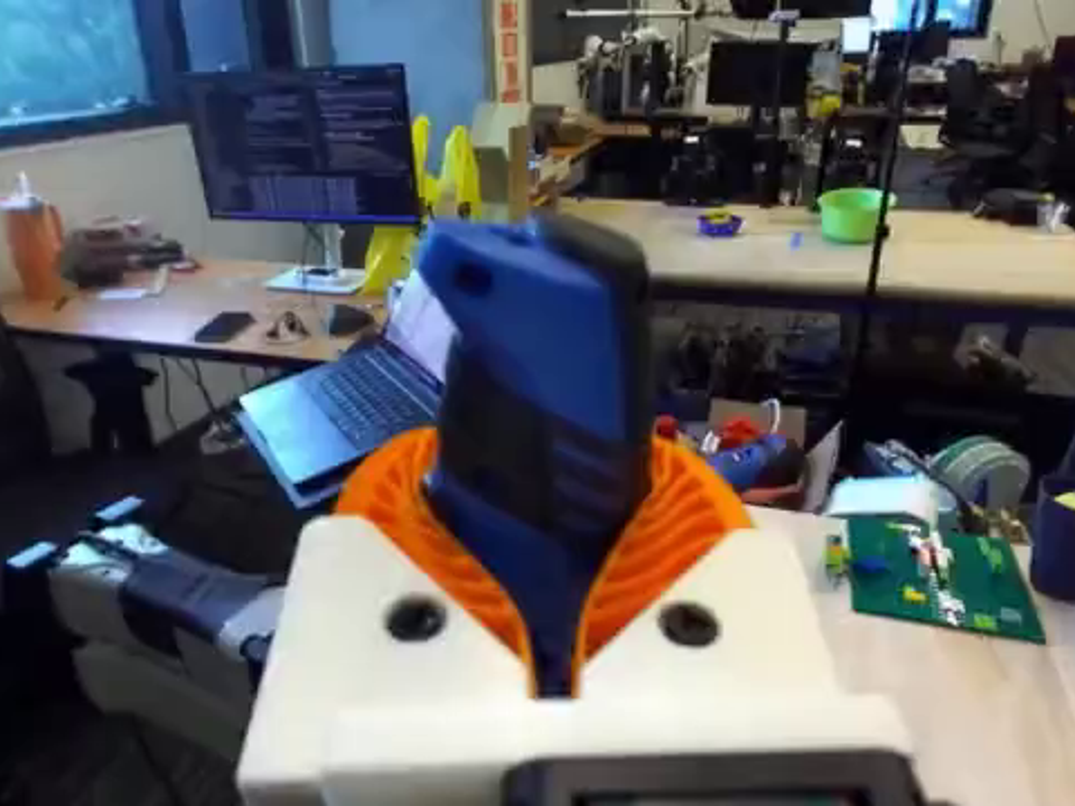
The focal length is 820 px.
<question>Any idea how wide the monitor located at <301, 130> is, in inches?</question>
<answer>around 13.7 in</answer>
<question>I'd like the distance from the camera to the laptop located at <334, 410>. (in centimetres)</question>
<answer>around 118.9 cm</answer>
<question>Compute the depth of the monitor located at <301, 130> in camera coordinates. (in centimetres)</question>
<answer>around 195.0 cm</answer>
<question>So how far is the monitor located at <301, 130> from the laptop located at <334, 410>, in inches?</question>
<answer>around 40.7 in</answer>
